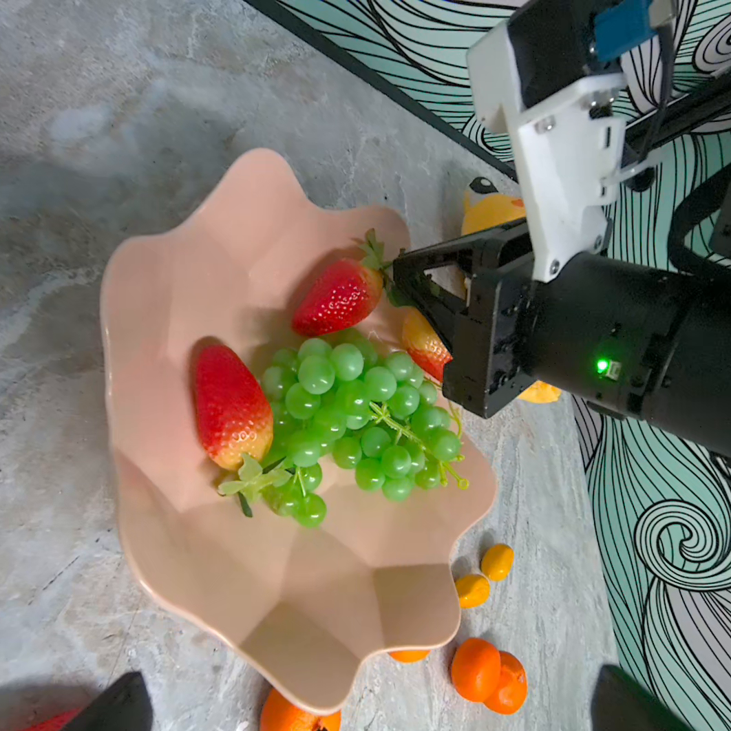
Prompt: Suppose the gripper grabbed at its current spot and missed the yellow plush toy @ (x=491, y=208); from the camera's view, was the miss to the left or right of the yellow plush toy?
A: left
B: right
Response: A

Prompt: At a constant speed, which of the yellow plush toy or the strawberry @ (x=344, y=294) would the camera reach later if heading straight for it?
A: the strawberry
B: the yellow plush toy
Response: B

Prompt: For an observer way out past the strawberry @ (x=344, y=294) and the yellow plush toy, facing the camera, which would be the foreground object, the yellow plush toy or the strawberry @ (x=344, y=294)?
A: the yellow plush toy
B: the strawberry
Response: A

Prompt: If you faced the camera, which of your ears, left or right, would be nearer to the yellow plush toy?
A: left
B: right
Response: A

